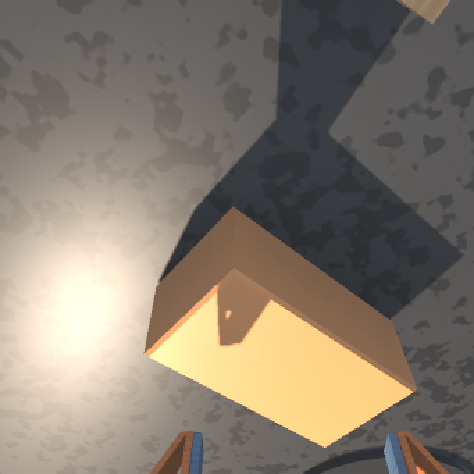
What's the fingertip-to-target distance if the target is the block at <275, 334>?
0.026 m
